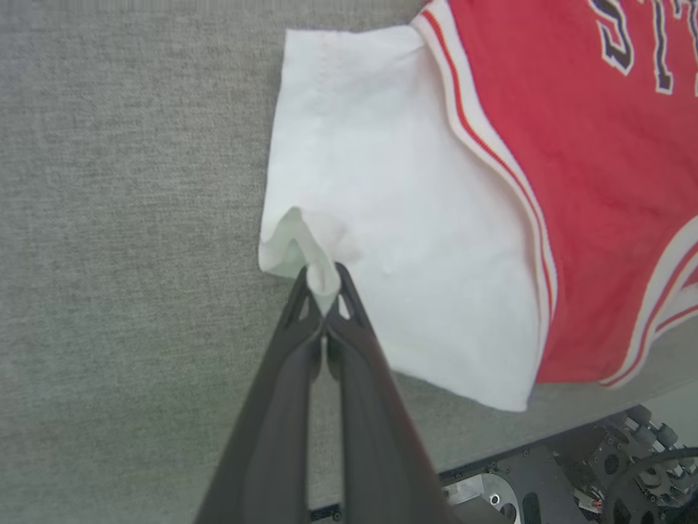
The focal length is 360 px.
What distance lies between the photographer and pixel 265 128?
0.120 meters

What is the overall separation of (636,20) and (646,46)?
0.53 inches

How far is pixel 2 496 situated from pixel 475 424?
0.609 feet

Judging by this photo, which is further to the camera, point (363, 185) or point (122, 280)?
point (363, 185)

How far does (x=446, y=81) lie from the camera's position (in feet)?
0.443

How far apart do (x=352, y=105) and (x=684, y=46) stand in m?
0.194

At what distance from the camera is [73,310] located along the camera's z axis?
103mm

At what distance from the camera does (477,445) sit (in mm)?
173

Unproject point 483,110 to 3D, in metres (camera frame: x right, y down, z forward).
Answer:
(0.053, -0.060, 0.143)

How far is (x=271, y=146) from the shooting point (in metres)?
0.119

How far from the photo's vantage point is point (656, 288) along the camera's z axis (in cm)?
17.7

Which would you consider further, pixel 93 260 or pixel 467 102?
pixel 467 102

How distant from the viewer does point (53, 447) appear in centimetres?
10.6

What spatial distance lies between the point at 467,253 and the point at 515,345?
4.2 cm

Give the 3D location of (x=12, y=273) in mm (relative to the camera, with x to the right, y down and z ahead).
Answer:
(-103, 4, 96)

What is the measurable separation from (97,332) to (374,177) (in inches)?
4.28

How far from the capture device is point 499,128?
0.479ft

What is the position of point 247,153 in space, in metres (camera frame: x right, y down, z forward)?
(-0.035, -0.037, 0.118)

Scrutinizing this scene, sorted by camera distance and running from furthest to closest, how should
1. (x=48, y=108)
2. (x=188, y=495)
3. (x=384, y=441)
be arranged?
(x=188, y=495), (x=48, y=108), (x=384, y=441)

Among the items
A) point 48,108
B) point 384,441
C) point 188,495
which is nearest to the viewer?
point 384,441

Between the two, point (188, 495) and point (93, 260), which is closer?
point (93, 260)

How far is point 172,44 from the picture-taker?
10.7cm
